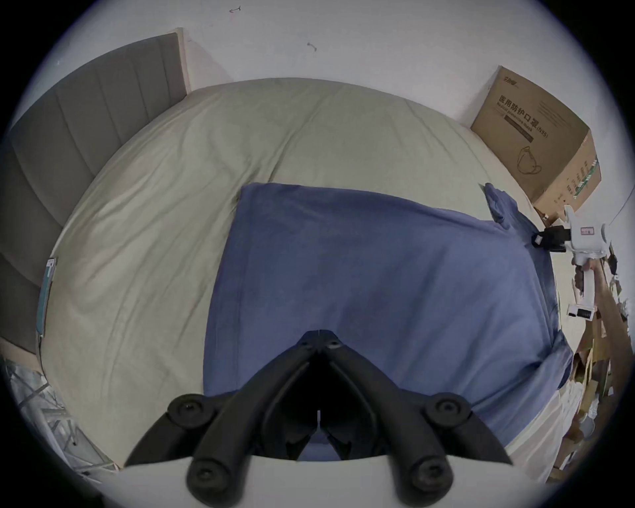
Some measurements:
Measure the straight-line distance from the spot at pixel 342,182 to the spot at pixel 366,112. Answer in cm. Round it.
Looks like 35 cm.
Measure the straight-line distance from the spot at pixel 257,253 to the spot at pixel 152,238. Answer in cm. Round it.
Looks like 14 cm.
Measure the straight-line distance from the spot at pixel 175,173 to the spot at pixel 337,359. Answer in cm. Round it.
Looks like 33 cm.
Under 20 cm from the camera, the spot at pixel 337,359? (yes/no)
yes
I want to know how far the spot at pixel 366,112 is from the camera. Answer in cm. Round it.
Roughly 40 cm from the viewpoint.
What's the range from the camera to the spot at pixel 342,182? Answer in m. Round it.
Estimated at 0.24 m.
